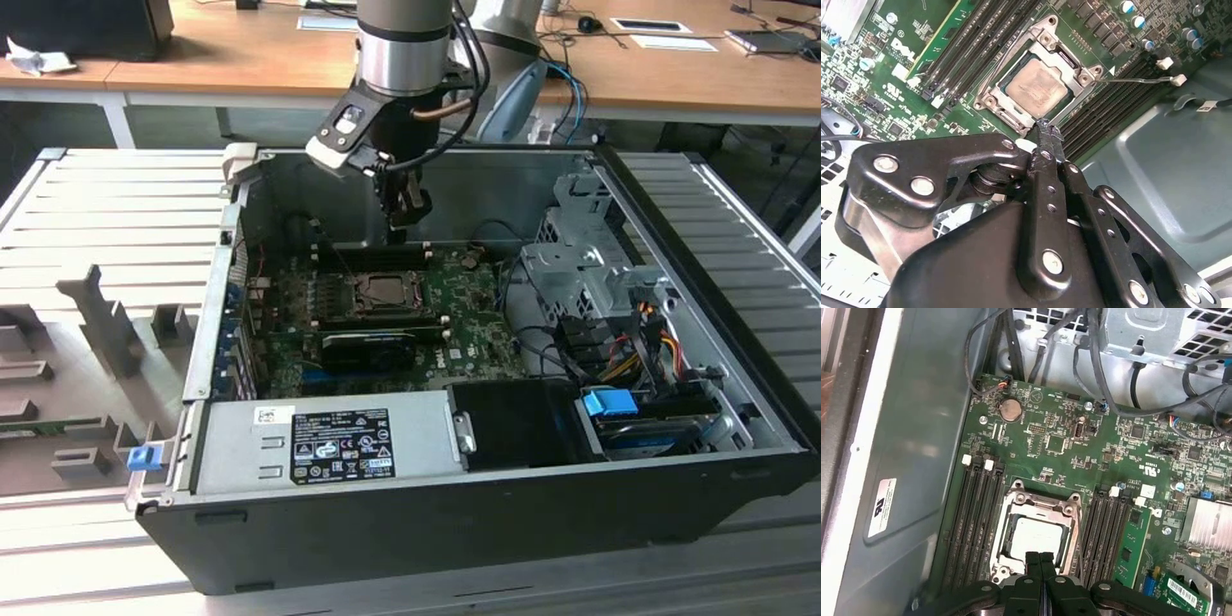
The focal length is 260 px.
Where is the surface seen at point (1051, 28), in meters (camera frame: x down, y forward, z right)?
(-0.097, 0.198, 0.020)

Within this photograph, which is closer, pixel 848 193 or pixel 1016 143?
pixel 848 193

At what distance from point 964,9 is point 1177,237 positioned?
0.201m

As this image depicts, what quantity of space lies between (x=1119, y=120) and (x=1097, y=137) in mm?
25

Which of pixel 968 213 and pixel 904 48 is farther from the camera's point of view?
pixel 968 213

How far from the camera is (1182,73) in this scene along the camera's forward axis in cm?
21.8

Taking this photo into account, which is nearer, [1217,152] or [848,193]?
[848,193]

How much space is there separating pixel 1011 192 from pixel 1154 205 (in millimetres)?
115

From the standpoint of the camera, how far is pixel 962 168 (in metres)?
0.091

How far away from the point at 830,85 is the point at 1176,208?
292mm

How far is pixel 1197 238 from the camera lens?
0.140m

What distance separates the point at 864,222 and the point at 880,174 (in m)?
0.015

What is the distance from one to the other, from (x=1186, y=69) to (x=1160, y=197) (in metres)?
0.119

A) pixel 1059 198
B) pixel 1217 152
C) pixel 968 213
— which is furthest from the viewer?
pixel 968 213

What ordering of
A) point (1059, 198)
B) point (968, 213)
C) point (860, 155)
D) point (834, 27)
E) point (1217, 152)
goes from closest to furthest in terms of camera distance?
point (860, 155), point (1059, 198), point (1217, 152), point (834, 27), point (968, 213)

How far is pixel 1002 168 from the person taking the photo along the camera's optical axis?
109mm

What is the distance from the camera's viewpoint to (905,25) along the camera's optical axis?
7.80 inches

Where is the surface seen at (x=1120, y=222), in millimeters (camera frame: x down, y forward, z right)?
(29, 105, 39)

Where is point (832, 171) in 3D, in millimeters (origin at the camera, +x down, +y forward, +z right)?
(20, 263, -202)

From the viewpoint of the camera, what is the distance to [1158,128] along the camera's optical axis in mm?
219

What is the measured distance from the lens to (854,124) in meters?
0.241

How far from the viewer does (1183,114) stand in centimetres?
20.6

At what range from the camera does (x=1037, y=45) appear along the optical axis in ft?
0.657
